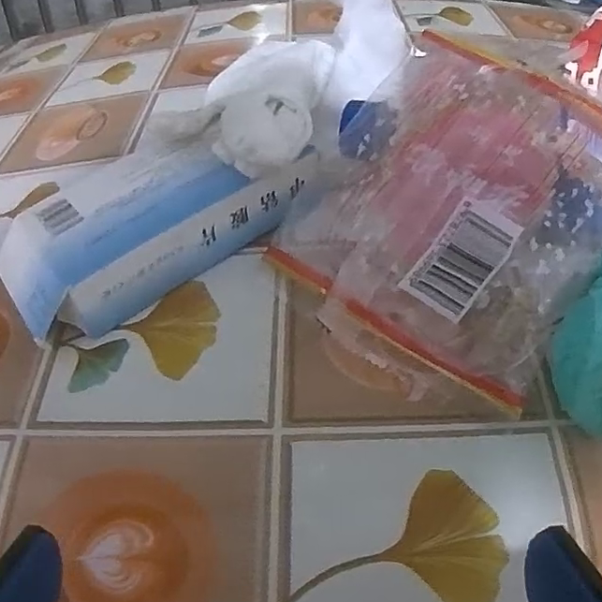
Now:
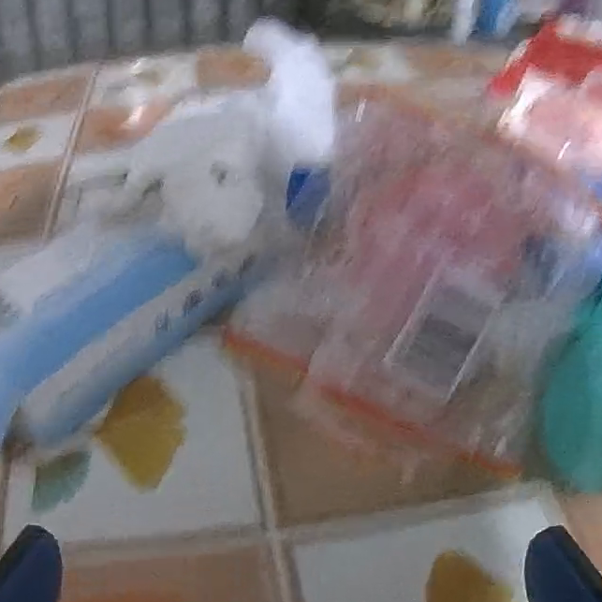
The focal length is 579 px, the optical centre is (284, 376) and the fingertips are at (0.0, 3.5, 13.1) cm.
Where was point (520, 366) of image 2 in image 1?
[536, 299]
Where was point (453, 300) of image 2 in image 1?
[475, 230]
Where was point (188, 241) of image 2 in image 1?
[236, 162]
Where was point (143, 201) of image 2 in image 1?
[207, 128]
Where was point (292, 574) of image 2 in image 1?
[286, 468]
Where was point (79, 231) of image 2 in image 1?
[144, 152]
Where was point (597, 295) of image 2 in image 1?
out of view
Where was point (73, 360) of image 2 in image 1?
[120, 261]
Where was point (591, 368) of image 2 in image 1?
out of view
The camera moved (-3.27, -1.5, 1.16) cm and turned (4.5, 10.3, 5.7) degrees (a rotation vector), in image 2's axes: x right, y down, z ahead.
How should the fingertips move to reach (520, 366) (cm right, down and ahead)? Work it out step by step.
Match in image 1: (536, 299)
Lens distortion: large, but it has little effect on this depth
Without the rotation = (536, 299) rotated by (-4.5, -10.3, -5.7) degrees = (413, 330)
Disparity in x = 413 - 520 = -107 px
Pixels from centre = 413 - 284 = 129 px
Depth = (focal length · move right - pixels from centre · move ahead) / disparity = (579 · (-3.27) - 129 · 1.16) / (-107) = (-1893.33 - 149.64) / (-107) = -2042.97 / (-107) = 19.1 cm
Right of the camera ≈ 8.3 cm
Down from the camera ≈ -0.4 cm
Offset = (right, down, depth) - fingertips = (8.3, -0.4, 19.1) - (0.0, 3.5, 13.1) = (8.3, -3.9, 6.0) cm
Between the fingers? no
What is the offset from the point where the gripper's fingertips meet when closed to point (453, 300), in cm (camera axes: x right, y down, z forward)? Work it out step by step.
Match in image 1: (475, 230)
Lens distortion: large, but it has little effect on this depth
Without the rotation = (475, 230) rotated by (-4.5, -10.3, -5.7) degrees = (351, 270)
Disparity in x = 351 - 453 = -102 px
Pixels from centre = 351 - 284 = 67 px
Depth = (focal length · move right - pixels from centre · move ahead) / disparity = (579 · (-3.27) - 67 · 1.16) / (-102) = (-1893.33 - 77.72) / (-102) = -1971.05 / (-102) = 19.3 cm
Right of the camera ≈ 5.8 cm
Down from the camera ≈ -2.7 cm
Offset = (right, down, depth) - fingertips = (5.8, -2.7, 19.3) - (0.0, 3.5, 13.1) = (5.8, -6.2, 6.2) cm
Between the fingers? no
